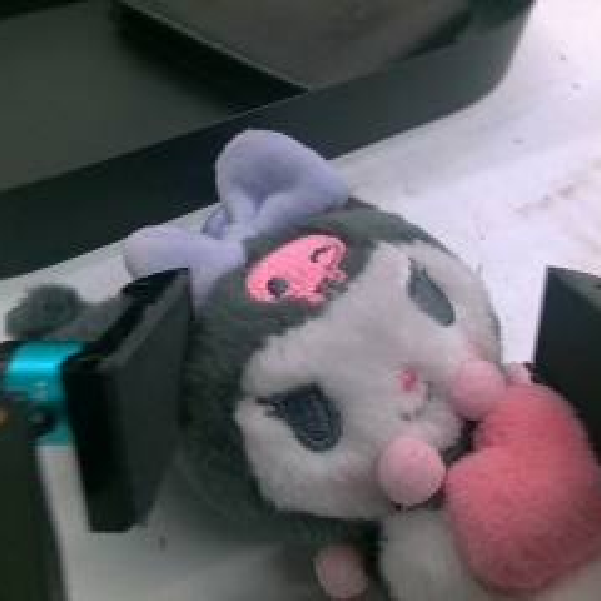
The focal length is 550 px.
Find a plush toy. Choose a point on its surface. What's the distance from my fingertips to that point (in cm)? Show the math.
Where the fingertips would meet: pixel (364, 336), depth ≈ 11.4 cm
Plush toy: pixel (386, 446), depth ≈ 8.4 cm
Forward = object depth − fingertip depth = 8.4 − 11.4 = -3.0 cm
Right of the fingertips ≈ 0.1 cm
Down from the fingertips ≈ 1.5 cm
Distance = √(forward² + right² + down²) = √((-3.0)² + 0.1² + 1.5²) = 3.4 cm
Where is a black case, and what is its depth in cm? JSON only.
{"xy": [3, 136], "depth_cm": 18.2}
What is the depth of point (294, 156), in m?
0.118
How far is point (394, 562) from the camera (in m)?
0.085
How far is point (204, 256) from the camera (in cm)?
10.0
